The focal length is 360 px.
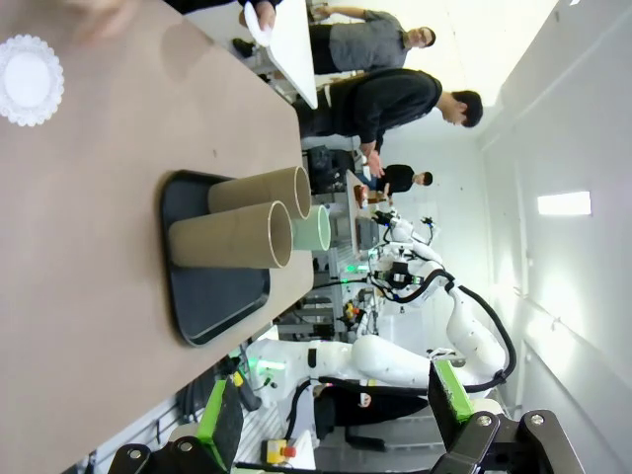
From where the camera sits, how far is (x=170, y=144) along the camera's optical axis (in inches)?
19.17

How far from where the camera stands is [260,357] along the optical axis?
3.303ft

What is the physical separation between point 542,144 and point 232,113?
11.833 feet

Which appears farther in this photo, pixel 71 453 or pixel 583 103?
pixel 583 103

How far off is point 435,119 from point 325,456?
4.38 metres

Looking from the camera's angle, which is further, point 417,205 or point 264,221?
point 417,205

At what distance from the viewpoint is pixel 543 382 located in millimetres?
3174

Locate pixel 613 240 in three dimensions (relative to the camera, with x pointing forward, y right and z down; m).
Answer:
(2.042, 2.248, -0.023)

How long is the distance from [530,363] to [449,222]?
251.2 cm

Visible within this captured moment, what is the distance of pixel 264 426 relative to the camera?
102.0 cm

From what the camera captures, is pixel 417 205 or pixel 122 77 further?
pixel 417 205

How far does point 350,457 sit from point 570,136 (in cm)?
404.5

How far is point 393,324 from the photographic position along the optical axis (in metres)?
2.55

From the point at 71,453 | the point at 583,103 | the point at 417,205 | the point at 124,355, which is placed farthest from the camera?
the point at 417,205

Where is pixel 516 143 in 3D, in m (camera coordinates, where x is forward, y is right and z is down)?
(3.841, 2.485, -1.227)

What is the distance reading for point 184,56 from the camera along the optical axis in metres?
0.52

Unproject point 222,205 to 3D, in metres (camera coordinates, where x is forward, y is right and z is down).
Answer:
(0.571, -0.150, -0.061)

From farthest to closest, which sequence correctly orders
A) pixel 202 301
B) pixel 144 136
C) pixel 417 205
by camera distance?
1. pixel 417 205
2. pixel 202 301
3. pixel 144 136

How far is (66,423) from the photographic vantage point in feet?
0.86

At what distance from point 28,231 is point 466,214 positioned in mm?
5634

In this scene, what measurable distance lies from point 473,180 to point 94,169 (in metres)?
5.63

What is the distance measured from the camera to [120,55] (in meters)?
0.37

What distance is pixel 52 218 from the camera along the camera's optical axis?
0.29 metres
